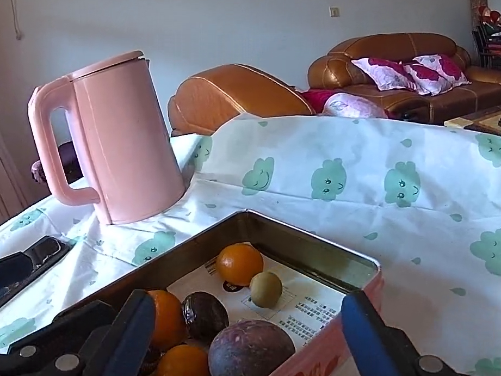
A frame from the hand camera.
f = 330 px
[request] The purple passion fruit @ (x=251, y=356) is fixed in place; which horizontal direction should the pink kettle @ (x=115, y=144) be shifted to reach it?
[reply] right
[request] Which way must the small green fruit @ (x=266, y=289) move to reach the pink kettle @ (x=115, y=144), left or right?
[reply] left
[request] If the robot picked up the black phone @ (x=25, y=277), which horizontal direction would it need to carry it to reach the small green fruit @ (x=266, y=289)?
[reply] right
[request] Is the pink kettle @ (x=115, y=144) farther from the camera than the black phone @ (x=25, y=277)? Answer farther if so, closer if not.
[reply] farther
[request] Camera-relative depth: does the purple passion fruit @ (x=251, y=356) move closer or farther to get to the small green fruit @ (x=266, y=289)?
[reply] farther
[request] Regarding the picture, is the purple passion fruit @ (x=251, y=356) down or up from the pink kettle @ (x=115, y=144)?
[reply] down
